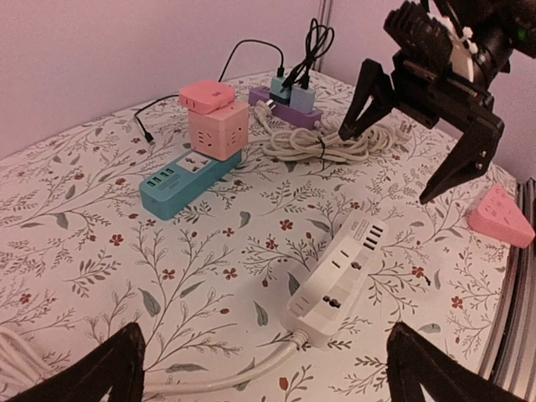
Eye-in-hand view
The gripper is over the white plug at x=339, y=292 and must go to the pink triangle. Which way across the image should it move, left or right?
[A] left
[B] right
-> [B]
If detections are sorted by top-left-origin y in descending order, which comes first, the white plug or the pink triangle?
[A] the white plug
[B] the pink triangle
-> [A]
To pass between the pink triangle and the pink cube at x=219, y=133 without going around either, which side of the pink cube at x=219, y=133 should the fingers skim past, right or left?
[A] left
[B] right
-> [B]
Which side of the frame, left or right, would you cut away to lose the pink cube at x=219, y=133 while keeping the white plug?
[A] right
[B] left
-> [B]
